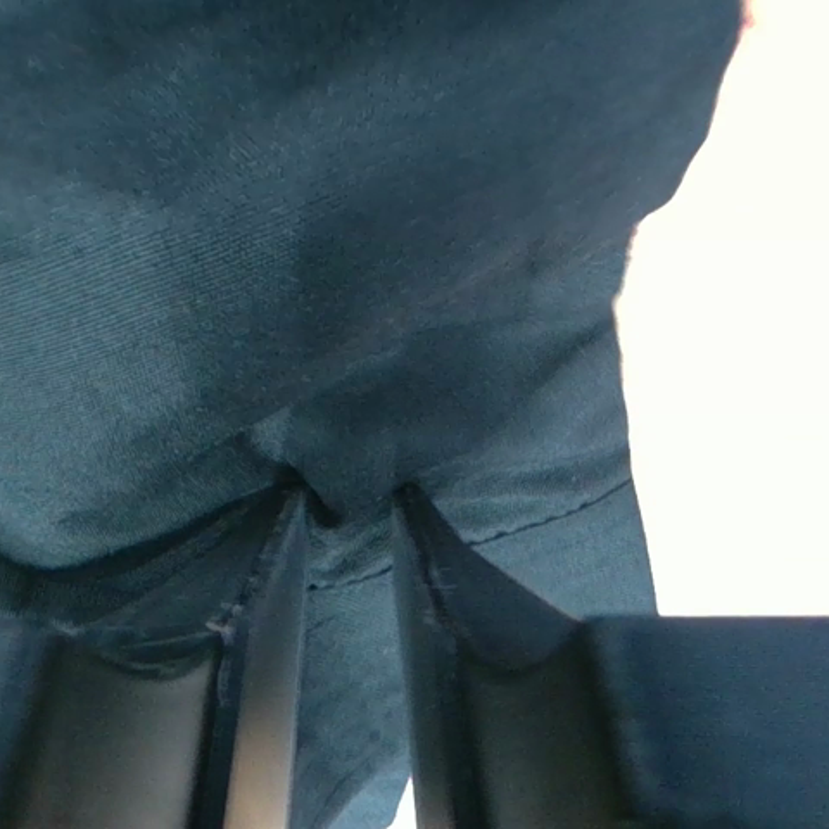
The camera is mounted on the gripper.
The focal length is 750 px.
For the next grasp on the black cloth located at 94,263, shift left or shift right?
left
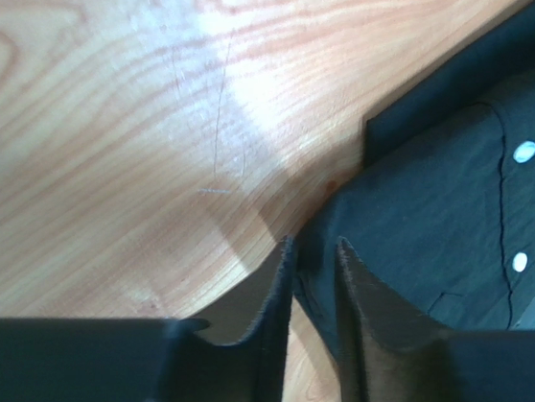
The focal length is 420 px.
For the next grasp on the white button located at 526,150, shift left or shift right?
right
